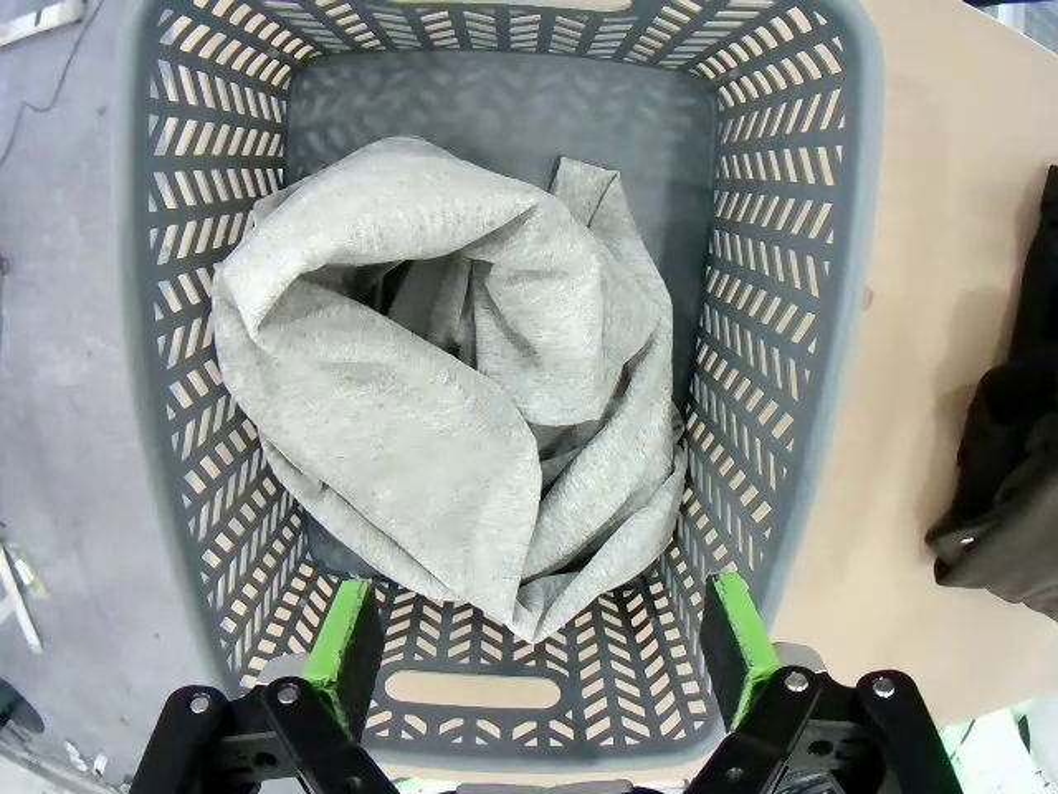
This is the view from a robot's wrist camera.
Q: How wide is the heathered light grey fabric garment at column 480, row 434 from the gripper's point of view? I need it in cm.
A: around 18.4cm
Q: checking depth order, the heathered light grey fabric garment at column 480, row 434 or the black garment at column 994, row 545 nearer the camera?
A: the heathered light grey fabric garment
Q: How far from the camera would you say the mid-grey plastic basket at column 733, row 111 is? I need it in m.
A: around 0.230m
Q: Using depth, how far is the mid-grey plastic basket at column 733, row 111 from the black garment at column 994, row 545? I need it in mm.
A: around 282mm
